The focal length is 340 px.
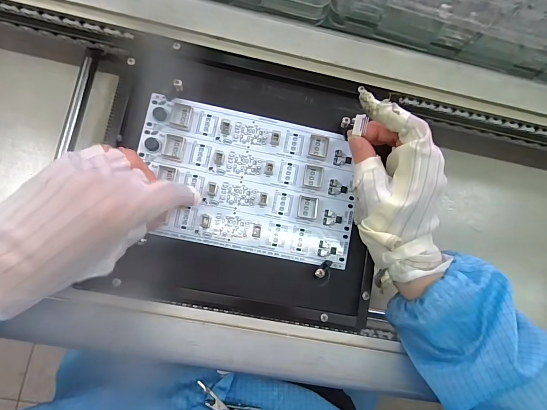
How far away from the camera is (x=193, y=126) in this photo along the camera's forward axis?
1.075 feet

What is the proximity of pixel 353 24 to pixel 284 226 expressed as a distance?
0.216 m

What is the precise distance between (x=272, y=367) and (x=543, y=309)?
412 millimetres

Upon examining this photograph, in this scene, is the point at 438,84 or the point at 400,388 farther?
the point at 438,84

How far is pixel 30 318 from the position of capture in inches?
10.92

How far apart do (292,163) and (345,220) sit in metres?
0.074

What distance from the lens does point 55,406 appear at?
0.261m

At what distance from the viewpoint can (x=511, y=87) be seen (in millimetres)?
334

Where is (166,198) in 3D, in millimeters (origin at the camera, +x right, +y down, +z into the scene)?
(-78, -4, 254)

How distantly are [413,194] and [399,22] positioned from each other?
183 millimetres

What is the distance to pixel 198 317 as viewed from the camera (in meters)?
0.293

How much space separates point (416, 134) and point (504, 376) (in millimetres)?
179

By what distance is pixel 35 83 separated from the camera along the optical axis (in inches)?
17.28

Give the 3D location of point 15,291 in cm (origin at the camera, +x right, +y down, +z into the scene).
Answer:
(-15.2, 5.1, 20.8)

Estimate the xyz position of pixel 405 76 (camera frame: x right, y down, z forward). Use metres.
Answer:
(0.132, -0.128, 0.338)

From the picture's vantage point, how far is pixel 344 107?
335 mm

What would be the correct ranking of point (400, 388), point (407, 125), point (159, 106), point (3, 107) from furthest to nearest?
1. point (3, 107)
2. point (159, 106)
3. point (400, 388)
4. point (407, 125)

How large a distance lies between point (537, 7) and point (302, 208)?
281 mm

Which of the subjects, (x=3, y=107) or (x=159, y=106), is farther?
(x=3, y=107)

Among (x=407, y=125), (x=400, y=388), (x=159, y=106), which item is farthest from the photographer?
(x=159, y=106)

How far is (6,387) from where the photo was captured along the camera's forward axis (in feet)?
3.141

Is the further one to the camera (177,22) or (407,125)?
(177,22)

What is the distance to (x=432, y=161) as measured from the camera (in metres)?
0.255
